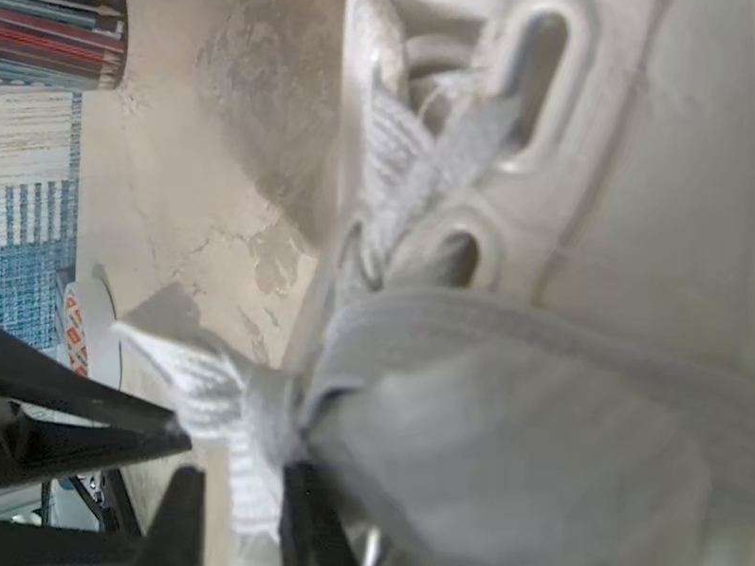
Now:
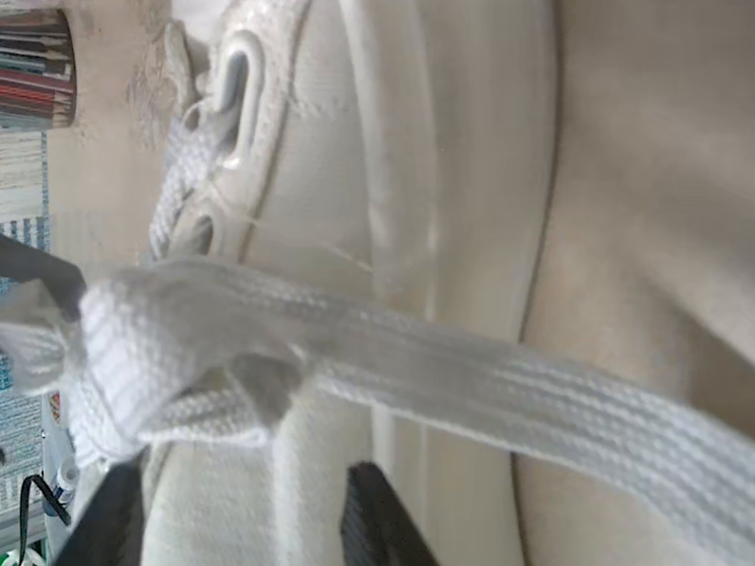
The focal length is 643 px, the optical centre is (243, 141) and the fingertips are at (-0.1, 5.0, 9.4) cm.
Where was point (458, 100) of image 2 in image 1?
out of view
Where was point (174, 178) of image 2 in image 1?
[422, 180]
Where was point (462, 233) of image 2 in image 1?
out of view
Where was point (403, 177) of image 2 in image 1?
out of view
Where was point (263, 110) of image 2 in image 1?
[588, 97]
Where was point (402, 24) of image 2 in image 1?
out of view
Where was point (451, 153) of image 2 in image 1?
out of view
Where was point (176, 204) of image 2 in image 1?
[415, 212]
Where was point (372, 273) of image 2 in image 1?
[744, 338]
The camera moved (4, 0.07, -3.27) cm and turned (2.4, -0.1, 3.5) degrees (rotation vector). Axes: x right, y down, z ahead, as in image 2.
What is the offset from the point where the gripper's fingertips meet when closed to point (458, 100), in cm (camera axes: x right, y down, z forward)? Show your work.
In image 1: out of view, so can't triangulate
Depth by eye ≈ 10.7 cm
Right of the camera = (x − centre x) × depth ÷ focal length = (458 − 243) × 10.7 ÷ 643 = 3.6 cm
Down from the camera = (y − centre y) × depth ÷ focal length = (100 − 141) × 10.7 ÷ 643 = -0.7 cm
Offset = (right, down, depth) − fingertips = (3.6, -0.7, 10.7) − (-0.1, 5.0, 9.4) = (3.7, -5.7, 1.3) cm
If I closed now, would that point be between the fingertips? no
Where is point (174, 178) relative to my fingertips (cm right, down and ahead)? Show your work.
In image 1: (422, 180)
Lens distortion: small
Corrected for the turn = (422, 180) rotated by (-2.4, 0.1, -3.5) degrees = (427, 196)
Disparity in x = 427 − 174 = 253 px
Pixels from centre = 427 − 243 = 184 px
Depth = (focal length × move right − pixels from centre × move ahead) ÷ disparity = (643 × 4 − 184 × (-3.27)) ÷ 253 = (2572 − (-601.68)) ÷ 253 = 3173.68 ÷ 253 = 12.5 cm
Right of the camera = (x − centre x) × depth ÷ focal length = (174 − 243) × 12.5 ÷ 643 = -1.3 cm
Down from the camera = (y − centre y) × depth ÷ focal length = (178 − 141) × 12.5 ÷ 643 = 0.7 cm
Offset = (right, down, depth) − fingertips = (-1.3, 0.7, 12.5) − (-0.1, 5.0, 9.4) = (-1.2, -4.3, 3.1) cm
If I closed now, would that point be between the fingertips? no
